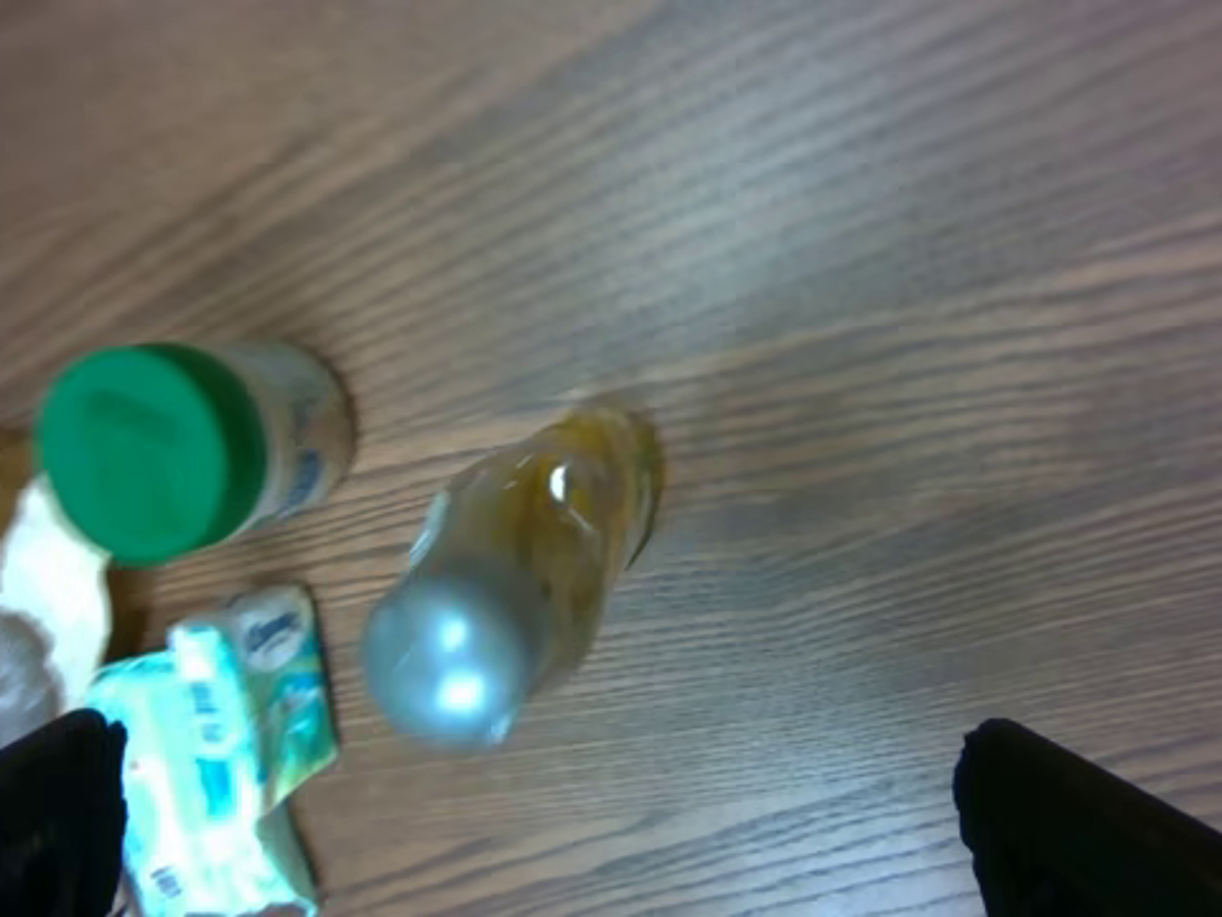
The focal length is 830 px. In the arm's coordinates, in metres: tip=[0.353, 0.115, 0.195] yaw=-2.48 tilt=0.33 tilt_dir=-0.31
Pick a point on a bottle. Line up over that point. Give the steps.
Bottle: pixel (479, 632)
Where the gripper would land: (677, 462)
Offset right in the picture: about -0.022 m
Offset up in the picture: about -0.003 m
Picture right, in the arm's axes = (cos(yaw), sin(yaw)) = (cos(-2.48), sin(-2.48)) = (-0.789, -0.614)
Picture up, in the arm's axes = (-sin(yaw), cos(yaw)) = (0.614, -0.789)
Move = offset right * picture right + offset up * picture up = -0.022 * (-0.789, -0.614) + (-0.003) * (0.614, -0.789) = (0.016, 0.016) m
New position = tip + move = (0.353, 0.115) + (0.016, 0.016) = (0.369, 0.131) m
Distance to move = sqrt(0.016^2 + 0.016^2) = 0.023 m
Lined up before the move (within 0.02 m)? 0.023 >= 0.02, so no
